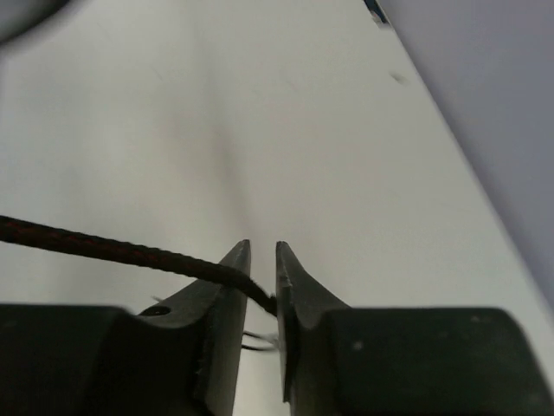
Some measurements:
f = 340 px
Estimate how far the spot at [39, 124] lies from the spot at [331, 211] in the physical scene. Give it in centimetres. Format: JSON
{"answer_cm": 40.8}
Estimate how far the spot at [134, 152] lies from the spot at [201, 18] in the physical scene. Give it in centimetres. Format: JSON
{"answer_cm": 31.6}
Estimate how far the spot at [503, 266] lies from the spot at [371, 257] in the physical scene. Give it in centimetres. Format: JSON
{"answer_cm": 21.6}
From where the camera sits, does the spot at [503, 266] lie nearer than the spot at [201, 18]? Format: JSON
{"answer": true}
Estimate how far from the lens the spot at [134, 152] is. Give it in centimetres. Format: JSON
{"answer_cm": 45.4}
